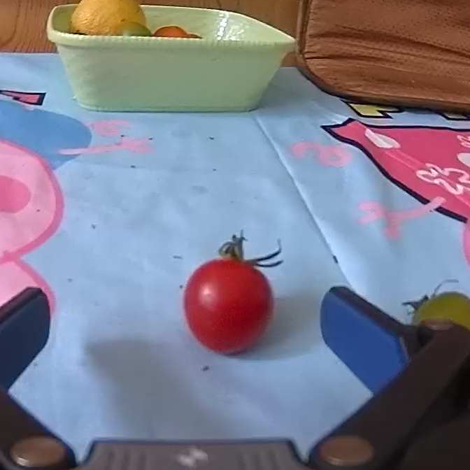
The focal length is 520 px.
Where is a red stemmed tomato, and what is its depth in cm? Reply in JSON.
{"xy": [227, 294], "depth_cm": 15.7}
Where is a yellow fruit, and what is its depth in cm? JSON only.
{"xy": [103, 10], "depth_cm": 38.6}
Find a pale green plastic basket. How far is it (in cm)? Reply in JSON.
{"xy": [219, 70], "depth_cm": 33.5}
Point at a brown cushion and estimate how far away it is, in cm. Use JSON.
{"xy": [433, 1], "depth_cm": 51.5}
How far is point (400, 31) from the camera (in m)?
0.526
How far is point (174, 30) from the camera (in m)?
0.424
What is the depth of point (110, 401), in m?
0.144
